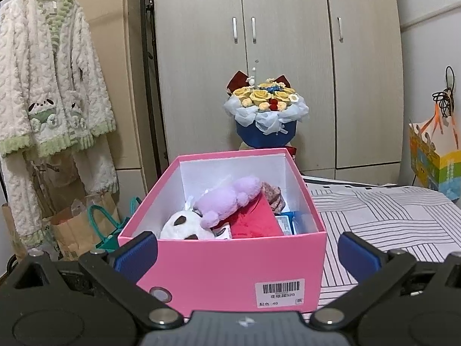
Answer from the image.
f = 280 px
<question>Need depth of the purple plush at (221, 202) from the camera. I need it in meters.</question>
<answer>Maybe 0.393 meters.</answer>
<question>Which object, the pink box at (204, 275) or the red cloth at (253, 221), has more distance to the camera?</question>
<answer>It would be the red cloth.</answer>
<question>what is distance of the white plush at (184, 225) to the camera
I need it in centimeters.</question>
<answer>It's 35.6 centimeters away.</answer>
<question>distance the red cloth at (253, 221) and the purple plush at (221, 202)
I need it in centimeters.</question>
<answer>~5.2 centimeters</answer>
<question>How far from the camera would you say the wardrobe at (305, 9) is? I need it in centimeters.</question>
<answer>Depth: 98.4 centimeters.</answer>
